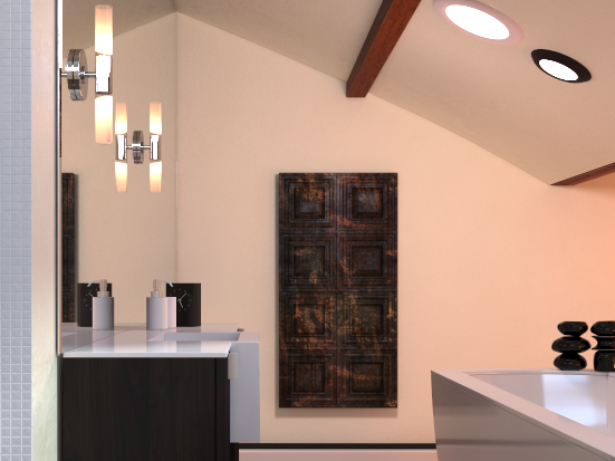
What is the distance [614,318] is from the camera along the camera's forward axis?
5502 mm

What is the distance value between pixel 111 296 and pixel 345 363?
8.59 ft

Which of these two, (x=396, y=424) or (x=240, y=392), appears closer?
(x=240, y=392)

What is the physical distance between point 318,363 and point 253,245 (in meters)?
0.74

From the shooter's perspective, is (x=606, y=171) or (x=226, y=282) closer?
(x=606, y=171)

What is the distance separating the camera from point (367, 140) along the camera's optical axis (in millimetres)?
5499

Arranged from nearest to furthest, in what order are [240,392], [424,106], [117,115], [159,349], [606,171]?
[159,349] < [240,392] < [117,115] < [606,171] < [424,106]

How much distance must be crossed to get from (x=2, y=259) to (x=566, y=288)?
411cm

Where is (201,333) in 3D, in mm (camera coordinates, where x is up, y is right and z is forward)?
(-330, -341, 3153)

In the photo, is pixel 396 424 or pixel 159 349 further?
pixel 396 424

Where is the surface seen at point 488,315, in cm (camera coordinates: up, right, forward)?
(-47, 99, 547)

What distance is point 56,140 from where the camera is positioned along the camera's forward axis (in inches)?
86.4

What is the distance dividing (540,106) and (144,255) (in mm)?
1831

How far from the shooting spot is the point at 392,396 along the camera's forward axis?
17.6 ft

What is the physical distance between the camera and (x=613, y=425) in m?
3.92

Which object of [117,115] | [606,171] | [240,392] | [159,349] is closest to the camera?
[159,349]

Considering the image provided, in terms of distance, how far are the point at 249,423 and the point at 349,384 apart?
9.20 ft

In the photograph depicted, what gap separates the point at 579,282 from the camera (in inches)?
217

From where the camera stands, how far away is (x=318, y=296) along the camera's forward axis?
536cm

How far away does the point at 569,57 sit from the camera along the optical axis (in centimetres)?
367

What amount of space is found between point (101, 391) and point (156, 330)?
3.54ft

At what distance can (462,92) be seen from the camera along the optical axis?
4714 mm

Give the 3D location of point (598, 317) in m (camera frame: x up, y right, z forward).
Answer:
(-0.48, 1.59, 5.50)
